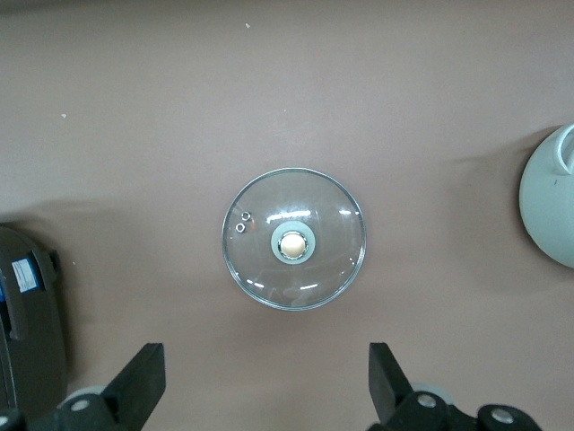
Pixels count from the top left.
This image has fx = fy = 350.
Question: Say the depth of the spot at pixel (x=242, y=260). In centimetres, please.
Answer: 58.5 centimetres

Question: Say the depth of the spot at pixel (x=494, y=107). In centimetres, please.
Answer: 56.3 centimetres

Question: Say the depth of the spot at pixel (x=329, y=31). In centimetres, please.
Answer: 55.4 centimetres

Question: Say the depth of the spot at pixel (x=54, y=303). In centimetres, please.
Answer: 55.0 centimetres

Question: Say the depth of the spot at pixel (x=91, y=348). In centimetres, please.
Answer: 59.7 centimetres

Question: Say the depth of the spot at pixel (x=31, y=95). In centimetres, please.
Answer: 56.3 centimetres

